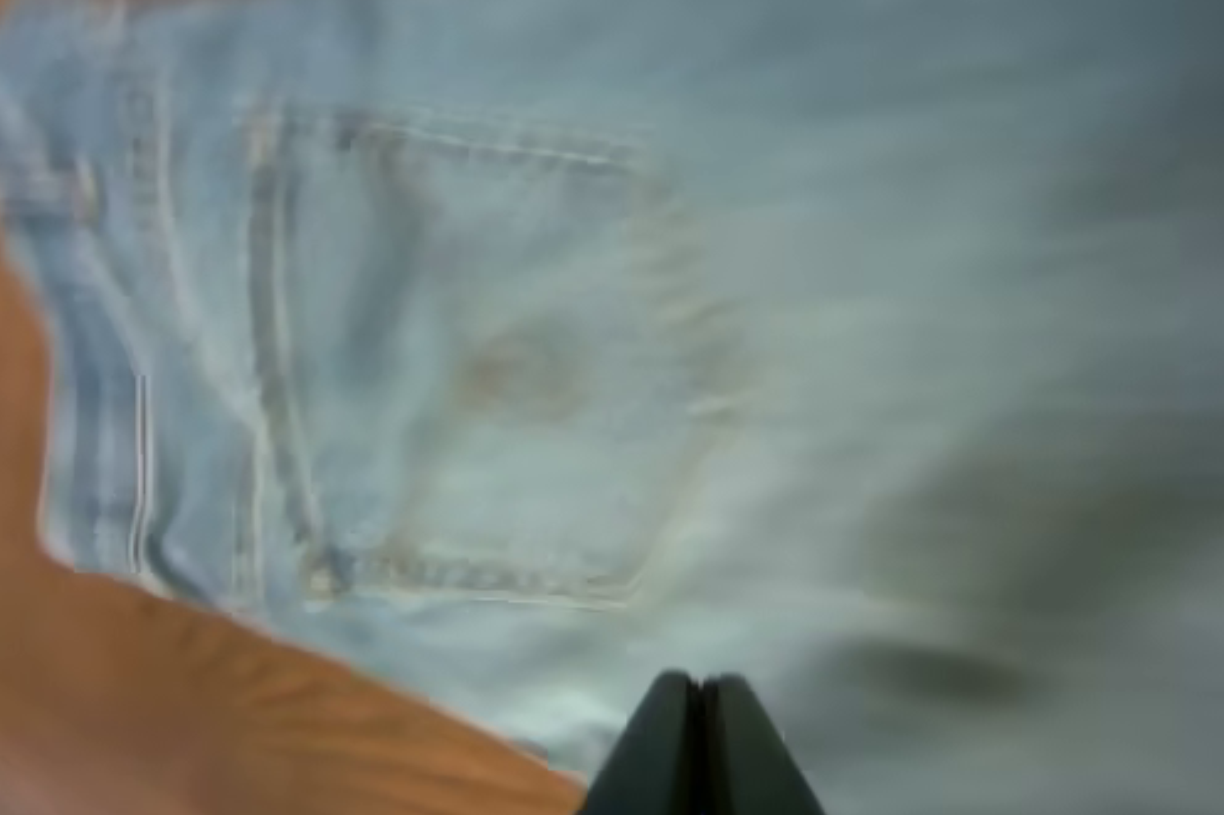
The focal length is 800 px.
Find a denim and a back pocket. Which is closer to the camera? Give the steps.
Denim: at (857, 339), depth ≈ 17.5 cm
Back pocket: at (494, 342), depth ≈ 22.2 cm
Compare the depths: 17.5 < 22.2
Closer: denim
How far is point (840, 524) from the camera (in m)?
0.183
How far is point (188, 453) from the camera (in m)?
0.297
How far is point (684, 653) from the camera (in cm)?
20.8
